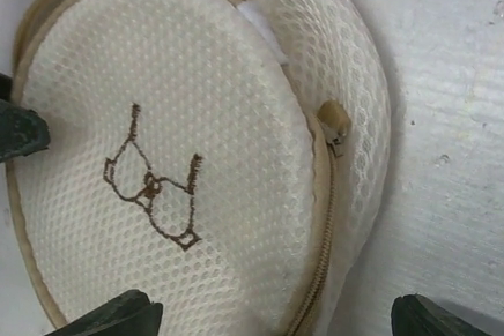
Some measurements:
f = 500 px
gap fingertips the small brown bra emblem at (152, 184): 0.07 m.
